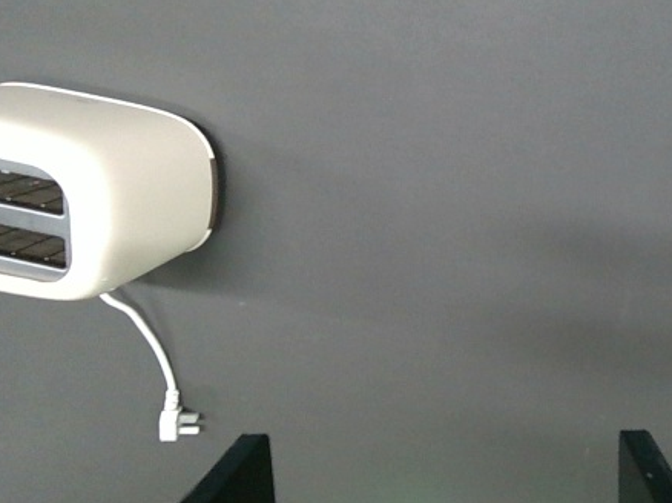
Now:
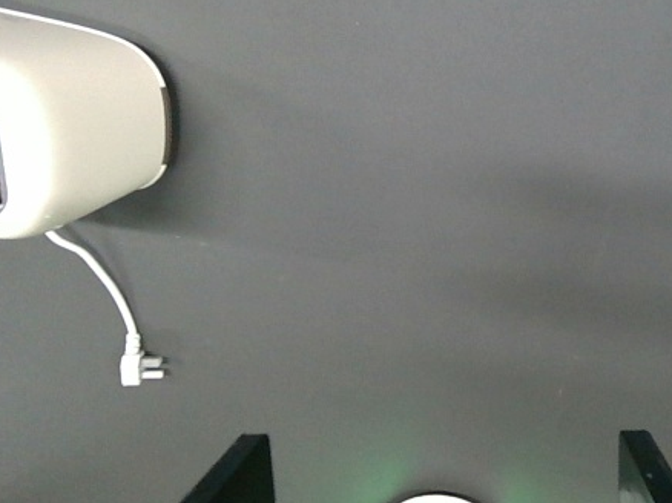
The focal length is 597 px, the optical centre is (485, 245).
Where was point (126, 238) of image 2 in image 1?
[171, 298]
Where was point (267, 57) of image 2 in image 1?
[307, 130]
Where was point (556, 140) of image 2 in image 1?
[578, 204]
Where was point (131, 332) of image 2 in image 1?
[170, 388]
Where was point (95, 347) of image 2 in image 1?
[136, 402]
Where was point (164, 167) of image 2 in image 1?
[210, 232]
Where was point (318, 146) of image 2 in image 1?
[352, 211]
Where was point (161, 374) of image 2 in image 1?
[197, 430]
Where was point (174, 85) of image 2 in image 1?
[222, 156]
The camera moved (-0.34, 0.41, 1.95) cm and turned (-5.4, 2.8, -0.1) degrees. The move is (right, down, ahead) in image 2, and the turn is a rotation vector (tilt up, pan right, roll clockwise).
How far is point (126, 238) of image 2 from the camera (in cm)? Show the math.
In image 1: (171, 298)
Lens distortion: small
With the camera's turn undone = (171, 298) rotated by (5.4, -2.8, 0.1) degrees = (134, 242)
Shift in x = 134 - 126 = 8 px, too small to triangulate
Depth ≈ 58.0 cm
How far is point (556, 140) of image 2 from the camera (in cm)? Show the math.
In image 1: (578, 204)
Lens distortion: small
With the camera's turn undone = (578, 204) rotated by (5.4, -2.8, 0.1) degrees = (549, 148)
Shift in y = 148 - 140 = 8 px, too small to triangulate
Depth ≈ 52.2 cm
